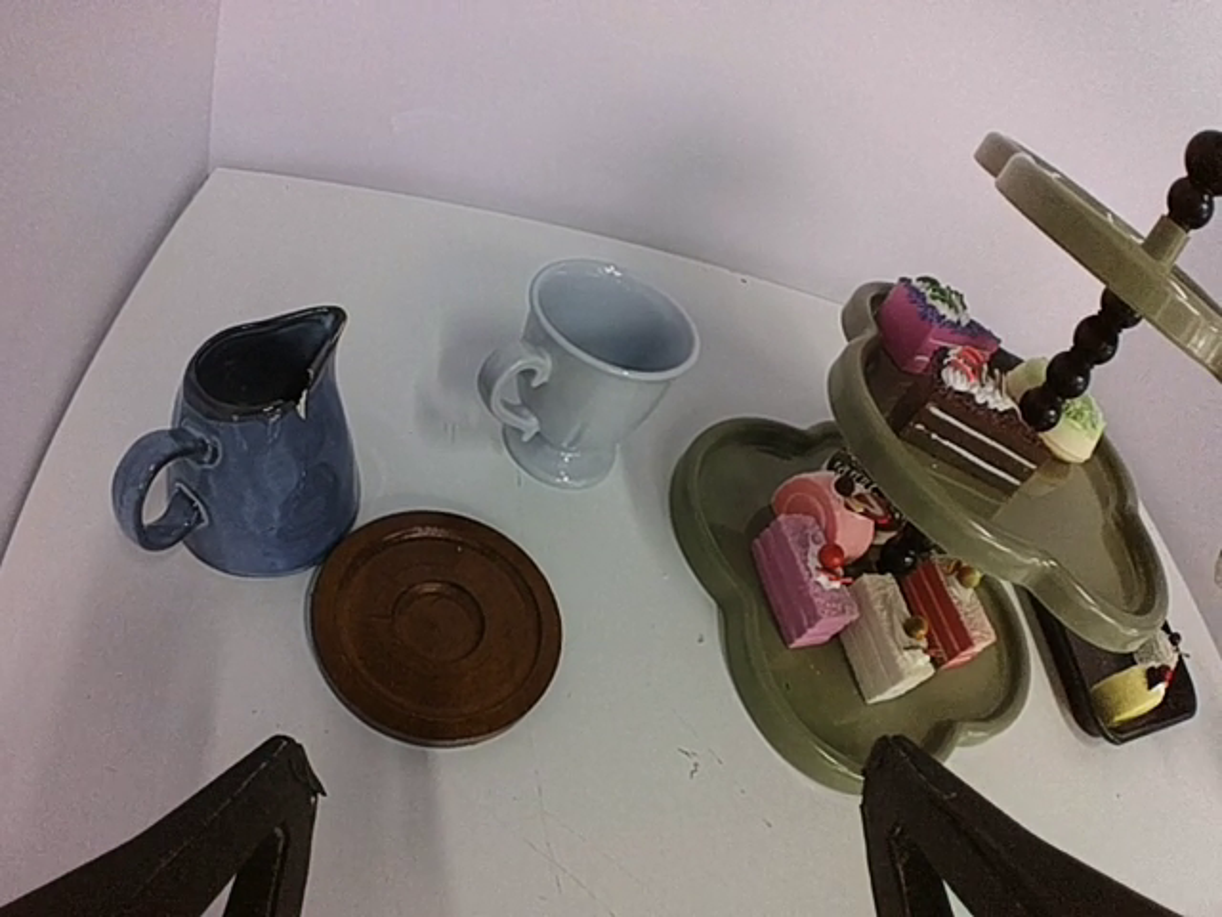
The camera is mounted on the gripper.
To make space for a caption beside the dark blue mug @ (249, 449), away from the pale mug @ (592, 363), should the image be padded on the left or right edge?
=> left
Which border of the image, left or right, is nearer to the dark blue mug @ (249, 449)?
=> left
